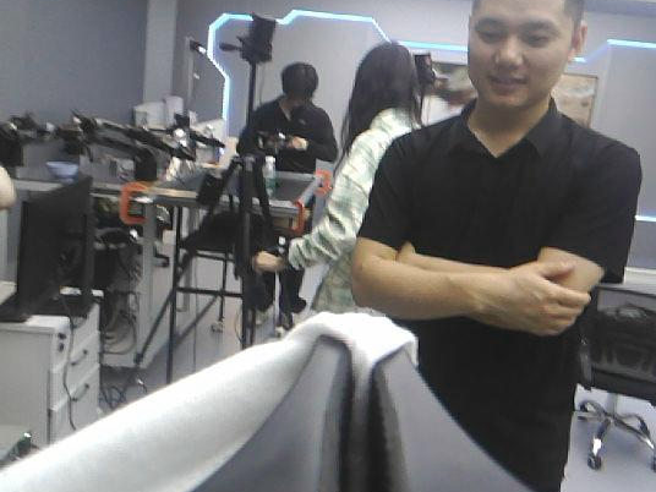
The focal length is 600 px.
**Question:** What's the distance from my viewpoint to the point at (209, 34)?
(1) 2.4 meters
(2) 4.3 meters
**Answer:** (2)

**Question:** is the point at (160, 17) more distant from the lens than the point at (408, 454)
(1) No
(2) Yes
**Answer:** (2)

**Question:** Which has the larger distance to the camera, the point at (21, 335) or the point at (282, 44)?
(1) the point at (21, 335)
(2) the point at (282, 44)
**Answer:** (2)

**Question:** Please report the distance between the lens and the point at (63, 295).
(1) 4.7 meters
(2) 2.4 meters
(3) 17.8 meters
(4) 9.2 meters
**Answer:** (2)

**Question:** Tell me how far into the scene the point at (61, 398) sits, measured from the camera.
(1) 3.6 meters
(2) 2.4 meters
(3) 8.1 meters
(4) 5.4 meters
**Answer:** (2)

